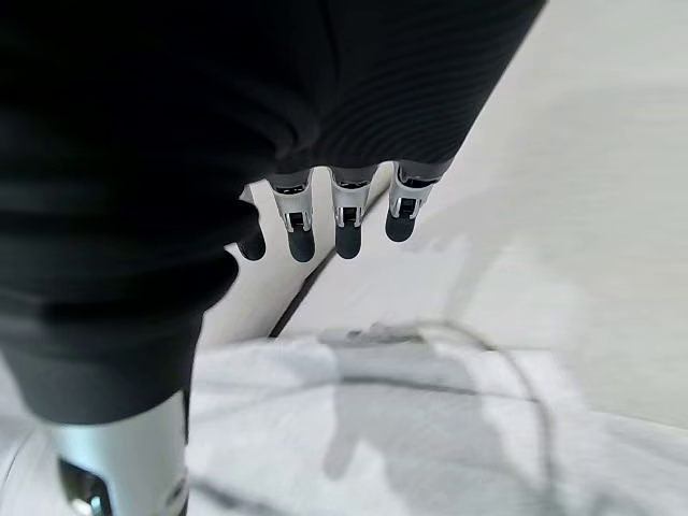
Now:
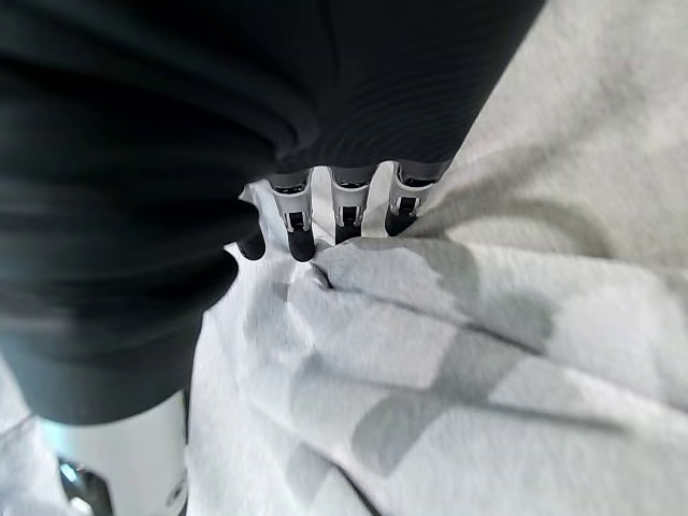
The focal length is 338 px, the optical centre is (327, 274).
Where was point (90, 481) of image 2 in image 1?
on the gripper
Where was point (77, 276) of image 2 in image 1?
on the gripper
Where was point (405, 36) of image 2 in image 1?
on the gripper
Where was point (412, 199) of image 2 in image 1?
on the gripper
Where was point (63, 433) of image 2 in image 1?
on the gripper
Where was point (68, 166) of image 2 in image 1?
on the gripper
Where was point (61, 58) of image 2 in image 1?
on the gripper
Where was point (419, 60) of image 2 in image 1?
on the gripper
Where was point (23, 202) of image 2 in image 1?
on the gripper
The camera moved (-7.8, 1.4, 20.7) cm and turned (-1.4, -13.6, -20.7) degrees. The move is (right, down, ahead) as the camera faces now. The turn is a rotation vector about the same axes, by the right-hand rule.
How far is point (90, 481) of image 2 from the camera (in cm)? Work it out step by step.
Same point in image 1: it moves with the camera, so can't triangulate
Depth ~ 7.1 cm
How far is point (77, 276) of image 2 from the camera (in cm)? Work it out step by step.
Same point in image 1: it moves with the camera, so can't triangulate
Depth ~ 5.0 cm
